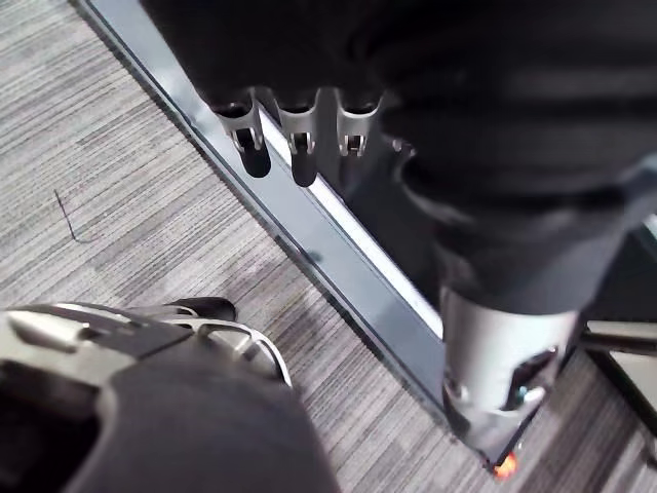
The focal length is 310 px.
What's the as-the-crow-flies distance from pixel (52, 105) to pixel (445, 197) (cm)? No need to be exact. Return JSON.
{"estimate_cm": 73}

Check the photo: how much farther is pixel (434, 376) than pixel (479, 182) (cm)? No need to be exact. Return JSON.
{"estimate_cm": 39}

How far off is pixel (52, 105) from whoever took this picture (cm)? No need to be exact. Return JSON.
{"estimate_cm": 53}

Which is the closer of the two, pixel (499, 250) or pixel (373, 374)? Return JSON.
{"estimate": "pixel (499, 250)"}

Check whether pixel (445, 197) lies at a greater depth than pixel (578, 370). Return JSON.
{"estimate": false}

